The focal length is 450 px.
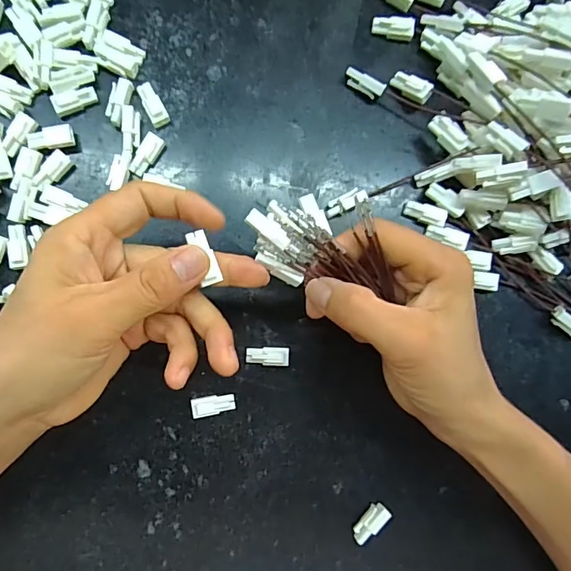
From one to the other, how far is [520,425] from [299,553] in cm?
14.6

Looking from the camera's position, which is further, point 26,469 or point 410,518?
point 410,518

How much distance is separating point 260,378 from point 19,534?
6.46 inches

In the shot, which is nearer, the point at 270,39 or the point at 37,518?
the point at 37,518

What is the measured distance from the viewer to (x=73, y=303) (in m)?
0.172

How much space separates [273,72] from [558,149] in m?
0.166

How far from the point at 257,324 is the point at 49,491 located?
155 millimetres

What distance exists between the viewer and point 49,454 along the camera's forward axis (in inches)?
9.89

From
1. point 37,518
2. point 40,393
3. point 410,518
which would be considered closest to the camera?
point 40,393

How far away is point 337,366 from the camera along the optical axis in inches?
10.75

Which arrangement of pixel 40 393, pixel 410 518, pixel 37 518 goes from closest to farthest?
pixel 40 393 → pixel 37 518 → pixel 410 518

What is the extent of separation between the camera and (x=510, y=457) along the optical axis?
22.7 centimetres

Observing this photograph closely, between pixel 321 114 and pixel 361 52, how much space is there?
0.048 m

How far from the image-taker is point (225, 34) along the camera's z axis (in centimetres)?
28.3

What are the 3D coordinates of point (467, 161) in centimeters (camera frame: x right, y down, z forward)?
(10.4, -7.1, 27.1)

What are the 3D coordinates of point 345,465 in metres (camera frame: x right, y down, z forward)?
(0.036, 0.109, 0.270)

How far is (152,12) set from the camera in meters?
0.279

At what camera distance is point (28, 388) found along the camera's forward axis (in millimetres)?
169

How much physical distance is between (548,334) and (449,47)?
0.185m

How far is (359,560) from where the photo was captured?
266 millimetres

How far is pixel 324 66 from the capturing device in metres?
0.291

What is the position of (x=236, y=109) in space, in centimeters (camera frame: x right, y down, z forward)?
(-3.1, -10.6, 28.0)

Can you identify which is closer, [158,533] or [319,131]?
[158,533]
